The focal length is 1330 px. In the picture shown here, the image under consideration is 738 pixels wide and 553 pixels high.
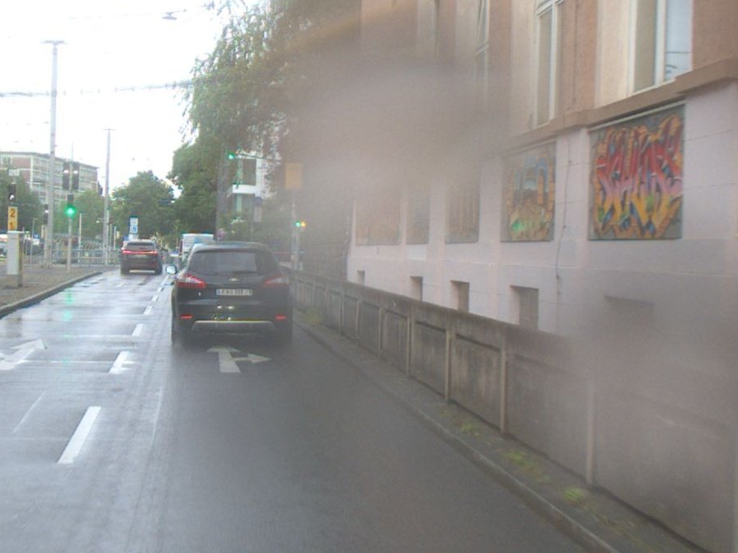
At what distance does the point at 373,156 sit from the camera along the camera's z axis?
33082mm

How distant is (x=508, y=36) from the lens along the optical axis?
1941 centimetres

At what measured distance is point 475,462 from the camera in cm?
932

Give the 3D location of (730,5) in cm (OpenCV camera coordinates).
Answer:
(302, -217, 1135)

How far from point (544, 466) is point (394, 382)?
523 centimetres

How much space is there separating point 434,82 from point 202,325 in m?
10.7

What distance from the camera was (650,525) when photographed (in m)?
6.79

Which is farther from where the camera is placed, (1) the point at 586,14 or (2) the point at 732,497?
(1) the point at 586,14

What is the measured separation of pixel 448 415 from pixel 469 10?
13.6 metres

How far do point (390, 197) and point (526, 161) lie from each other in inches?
447

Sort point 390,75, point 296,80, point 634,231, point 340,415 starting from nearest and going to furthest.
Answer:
1. point 340,415
2. point 634,231
3. point 390,75
4. point 296,80

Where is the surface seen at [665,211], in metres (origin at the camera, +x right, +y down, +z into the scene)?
(2.82, -0.60, 12.97)

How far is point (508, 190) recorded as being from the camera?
19446 millimetres

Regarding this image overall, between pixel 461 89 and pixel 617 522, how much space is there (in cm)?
1710

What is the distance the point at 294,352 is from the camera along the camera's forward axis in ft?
60.8

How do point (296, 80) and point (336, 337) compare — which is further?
point (296, 80)

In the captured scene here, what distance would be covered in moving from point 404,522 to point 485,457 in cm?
196

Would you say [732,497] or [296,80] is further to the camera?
[296,80]

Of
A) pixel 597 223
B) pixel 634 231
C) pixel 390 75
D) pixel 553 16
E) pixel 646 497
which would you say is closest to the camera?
pixel 646 497

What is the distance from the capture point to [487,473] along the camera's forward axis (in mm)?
8831

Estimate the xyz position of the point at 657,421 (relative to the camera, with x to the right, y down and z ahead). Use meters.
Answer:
(1.47, 0.70, 6.97)

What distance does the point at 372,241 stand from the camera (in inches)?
1266

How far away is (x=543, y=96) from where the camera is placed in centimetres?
1931
